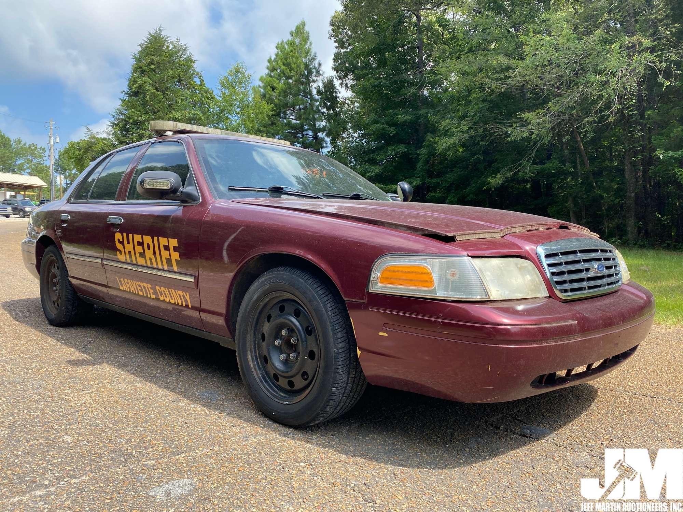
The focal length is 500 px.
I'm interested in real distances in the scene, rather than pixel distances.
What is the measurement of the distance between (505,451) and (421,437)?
39 cm

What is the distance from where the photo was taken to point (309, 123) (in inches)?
1427

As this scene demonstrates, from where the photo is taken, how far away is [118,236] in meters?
3.61

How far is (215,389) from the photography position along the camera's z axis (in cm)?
299

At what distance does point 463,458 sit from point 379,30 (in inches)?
1016

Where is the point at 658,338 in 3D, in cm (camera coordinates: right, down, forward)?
(272, 71, 426)

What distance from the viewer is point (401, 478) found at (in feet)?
6.57

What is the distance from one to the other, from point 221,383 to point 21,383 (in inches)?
47.8

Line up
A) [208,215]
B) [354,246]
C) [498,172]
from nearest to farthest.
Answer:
[354,246] → [208,215] → [498,172]

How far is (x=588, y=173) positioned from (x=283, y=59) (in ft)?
87.5

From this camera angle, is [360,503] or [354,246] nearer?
[360,503]

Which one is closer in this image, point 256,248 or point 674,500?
point 674,500

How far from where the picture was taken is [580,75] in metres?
14.1

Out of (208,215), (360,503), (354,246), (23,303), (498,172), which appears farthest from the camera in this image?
(498,172)

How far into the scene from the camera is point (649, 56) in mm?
12617

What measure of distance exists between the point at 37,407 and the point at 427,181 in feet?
72.3

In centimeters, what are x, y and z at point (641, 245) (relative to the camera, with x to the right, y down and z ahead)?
(1043, -35, 1727)

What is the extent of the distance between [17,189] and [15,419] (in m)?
86.1

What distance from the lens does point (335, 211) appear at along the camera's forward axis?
8.37 feet

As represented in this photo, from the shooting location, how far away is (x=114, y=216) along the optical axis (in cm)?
368

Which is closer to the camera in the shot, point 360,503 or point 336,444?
point 360,503

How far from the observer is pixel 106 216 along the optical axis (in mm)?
3779

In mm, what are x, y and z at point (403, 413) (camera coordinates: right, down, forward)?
(336, 853, 2691)
